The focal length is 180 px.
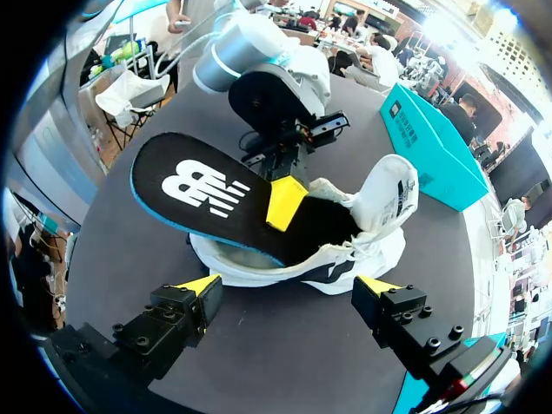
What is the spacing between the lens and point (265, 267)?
16.1 centimetres

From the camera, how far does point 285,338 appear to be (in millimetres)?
189

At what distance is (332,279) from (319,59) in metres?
0.332

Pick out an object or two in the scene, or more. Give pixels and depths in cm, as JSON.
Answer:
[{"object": "insole", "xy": [208, 193], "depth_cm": 10.3}]

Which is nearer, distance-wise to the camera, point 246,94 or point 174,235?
point 246,94

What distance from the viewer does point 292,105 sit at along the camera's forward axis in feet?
0.525

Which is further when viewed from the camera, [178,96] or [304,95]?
[178,96]

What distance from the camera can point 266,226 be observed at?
0.134 metres

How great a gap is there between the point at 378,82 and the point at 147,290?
93.82 inches

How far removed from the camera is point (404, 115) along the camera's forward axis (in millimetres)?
369

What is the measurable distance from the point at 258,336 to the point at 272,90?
0.903 ft

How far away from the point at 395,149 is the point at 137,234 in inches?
23.78

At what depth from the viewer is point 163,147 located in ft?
0.283

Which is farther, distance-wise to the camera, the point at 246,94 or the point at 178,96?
the point at 178,96

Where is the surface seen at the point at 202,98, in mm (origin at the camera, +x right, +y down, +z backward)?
(-197, -286, -395)

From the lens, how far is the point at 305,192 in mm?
147

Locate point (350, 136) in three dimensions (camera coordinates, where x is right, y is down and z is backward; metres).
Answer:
(0.180, -0.174, -0.398)

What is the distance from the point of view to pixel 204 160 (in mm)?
105
